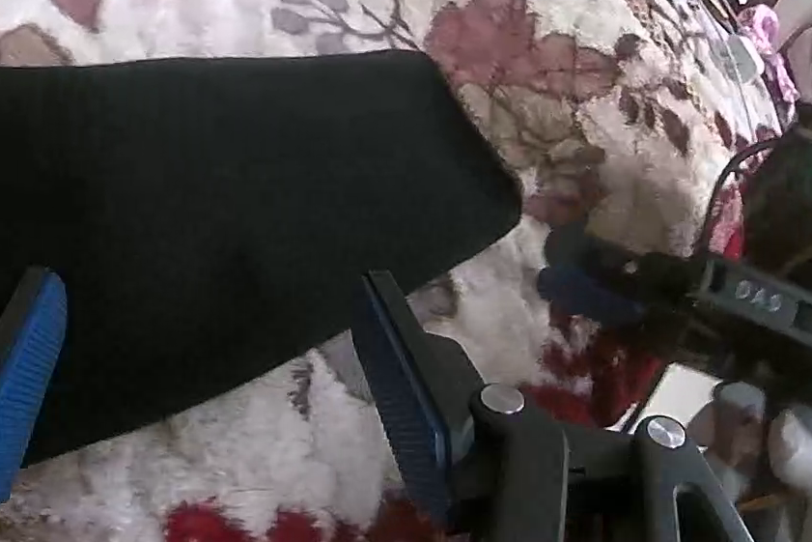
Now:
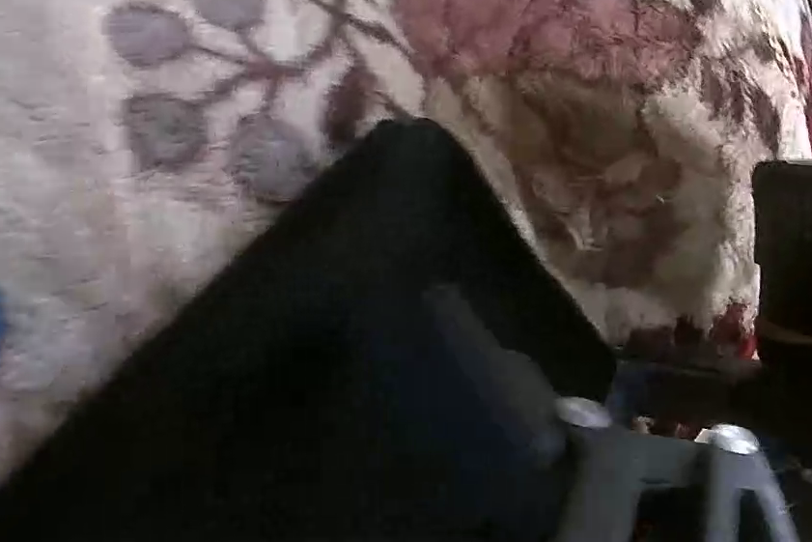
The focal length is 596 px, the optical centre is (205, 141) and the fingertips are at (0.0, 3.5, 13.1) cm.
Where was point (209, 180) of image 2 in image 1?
[305, 42]
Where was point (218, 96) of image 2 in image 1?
[317, 21]
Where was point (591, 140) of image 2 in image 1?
[541, 128]
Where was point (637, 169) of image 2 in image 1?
[572, 149]
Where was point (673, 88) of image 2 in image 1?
[599, 100]
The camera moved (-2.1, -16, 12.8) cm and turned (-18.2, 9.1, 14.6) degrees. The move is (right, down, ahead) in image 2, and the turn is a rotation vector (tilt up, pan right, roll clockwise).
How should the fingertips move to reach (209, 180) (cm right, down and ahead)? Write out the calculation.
Same point in image 1: (305, 42)
Lens distortion: small
Corrected for the turn = (305, 42) rotated by (18.2, -9.1, -14.6) degrees = (159, -180)
Parallax in y = -180 − 180 = -360 px
Pixels from centre = -180 − 141 = -321 px
Depth = (focal length × move down − pixels from centre × move ahead) / parallax = (596 × (-16) − (-321) × 12.8) / (-360) = (-9536 − (-4108.8)) / (-360) = -5427.2 / (-360) = 15.1 cm
Right of the camera = (x − centre x) × depth / focal length = (209 − 205) × 15.1 / 596 = 0.1 cm
Down from the camera = (y − centre y) × depth / focal length = (180 − 141) × 15.1 / 596 = 1.0 cm
Offset = (right, down, depth) − fingertips = (0.1, 1.0, 15.1) − (0.0, 3.5, 13.1) = (0.1, -2.5, 2.0) cm
Would closing now pinch that exact spot? no
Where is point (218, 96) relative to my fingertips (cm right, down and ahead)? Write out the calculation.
Same point in image 1: (317, 21)
Lens distortion: small
Corrected for the turn = (317, 21) rotated by (18.2, -9.1, -14.6) degrees = (166, -208)
Parallax in y = -208 − 96 = -304 px
Pixels from centre = -208 − 141 = -349 px
Depth = (focal length × move down − pixels from centre × move ahead) / parallax = (596 × (-16) − (-349) × 12.8) / (-304) = (-9536 − (-4467.2)) / (-304) = -5068.8 / (-304) = 16.7 cm
Right of the camera = (x − centre x) × depth / focal length = (218 − 205) × 16.7 / 596 = 0.4 cm
Down from the camera = (y − centre y) × depth / focal length = (96 − 141) × 16.7 / 596 = -1.3 cm
Offset = (right, down, depth) − fingertips = (0.4, -1.3, 16.7) − (0.0, 3.5, 13.1) = (0.4, -4.8, 3.6) cm
Would closing now pinch that exact spot? no
